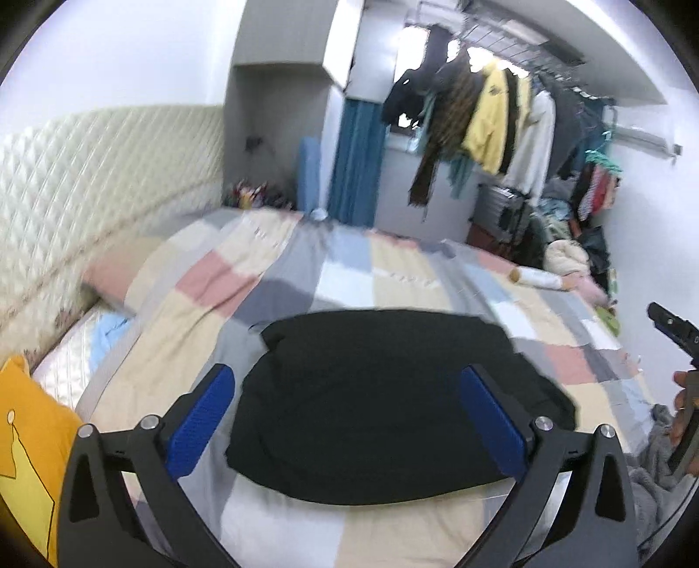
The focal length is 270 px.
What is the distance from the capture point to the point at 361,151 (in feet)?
6.622

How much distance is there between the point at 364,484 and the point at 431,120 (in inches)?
72.57

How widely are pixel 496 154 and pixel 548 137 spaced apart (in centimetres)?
44.1

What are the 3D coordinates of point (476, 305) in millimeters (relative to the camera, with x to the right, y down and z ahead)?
(379, 53, 714)

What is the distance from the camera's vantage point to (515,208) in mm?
1719

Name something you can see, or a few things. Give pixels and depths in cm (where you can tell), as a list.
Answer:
- black garment [371,393]
- patchwork bedspread [350,280]: 72.3 cm

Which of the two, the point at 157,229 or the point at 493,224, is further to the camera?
the point at 493,224

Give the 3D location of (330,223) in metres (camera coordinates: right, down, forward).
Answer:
(-0.065, -0.262, 1.080)

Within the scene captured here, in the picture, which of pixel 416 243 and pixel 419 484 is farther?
pixel 416 243

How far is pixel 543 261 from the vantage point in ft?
5.761

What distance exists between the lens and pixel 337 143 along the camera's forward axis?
75.70 inches

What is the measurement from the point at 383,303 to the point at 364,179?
5.864ft

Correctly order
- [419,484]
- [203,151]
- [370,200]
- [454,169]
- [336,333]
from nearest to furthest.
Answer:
[419,484] → [336,333] → [203,151] → [454,169] → [370,200]

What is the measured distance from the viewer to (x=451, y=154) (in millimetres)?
1203

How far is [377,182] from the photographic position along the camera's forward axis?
2.183m

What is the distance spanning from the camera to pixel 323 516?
0.253 metres

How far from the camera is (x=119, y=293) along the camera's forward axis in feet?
1.431

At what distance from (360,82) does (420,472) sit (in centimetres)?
232.3
